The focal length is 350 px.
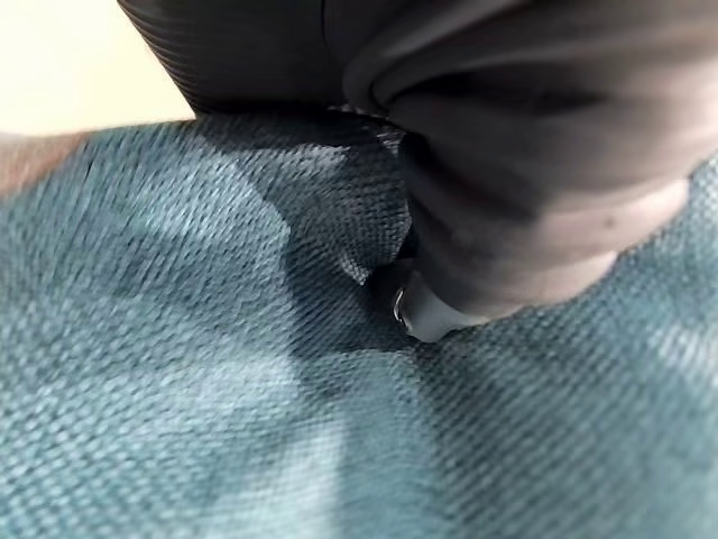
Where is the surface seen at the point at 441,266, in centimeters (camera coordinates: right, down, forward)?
(1.5, -0.5, 7.0)

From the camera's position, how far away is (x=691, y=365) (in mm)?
75

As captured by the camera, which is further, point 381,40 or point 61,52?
point 61,52

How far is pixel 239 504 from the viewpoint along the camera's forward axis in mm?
75

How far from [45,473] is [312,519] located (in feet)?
0.173

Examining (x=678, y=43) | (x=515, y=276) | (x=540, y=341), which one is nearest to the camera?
(x=678, y=43)

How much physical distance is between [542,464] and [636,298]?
4.5 cm

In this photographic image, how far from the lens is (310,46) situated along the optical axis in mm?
65

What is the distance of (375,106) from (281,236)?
0.038m

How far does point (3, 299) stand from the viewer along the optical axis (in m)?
0.076

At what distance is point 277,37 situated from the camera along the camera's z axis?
0.062 meters

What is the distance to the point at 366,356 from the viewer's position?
0.092m

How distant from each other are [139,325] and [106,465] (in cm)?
2.9

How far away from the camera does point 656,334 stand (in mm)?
79

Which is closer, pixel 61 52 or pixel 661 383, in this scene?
pixel 661 383

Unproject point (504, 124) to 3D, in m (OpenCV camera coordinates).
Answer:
(0.018, -0.022, 0.046)

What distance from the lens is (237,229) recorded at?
0.084m

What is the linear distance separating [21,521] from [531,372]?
0.105 meters

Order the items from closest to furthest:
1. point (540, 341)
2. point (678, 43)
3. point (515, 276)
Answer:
point (678, 43), point (515, 276), point (540, 341)

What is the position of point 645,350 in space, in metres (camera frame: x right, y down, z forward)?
(0.062, 0.014, 0.079)

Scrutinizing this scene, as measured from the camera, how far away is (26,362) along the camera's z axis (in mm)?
74

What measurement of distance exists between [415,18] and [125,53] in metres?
0.161
